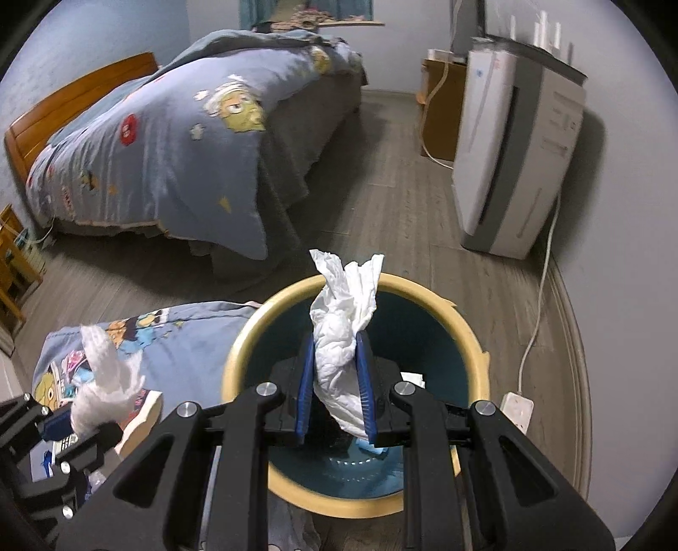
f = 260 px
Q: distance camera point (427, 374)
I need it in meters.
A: Approx. 0.312 m
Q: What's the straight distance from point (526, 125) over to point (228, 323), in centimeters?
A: Approx. 67.9 cm
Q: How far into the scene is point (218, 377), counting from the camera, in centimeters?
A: Approx. 24.9 cm
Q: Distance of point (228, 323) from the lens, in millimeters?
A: Approx. 296 mm
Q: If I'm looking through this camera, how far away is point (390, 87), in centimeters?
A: Approx. 217.9 cm
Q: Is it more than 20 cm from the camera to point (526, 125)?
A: Yes
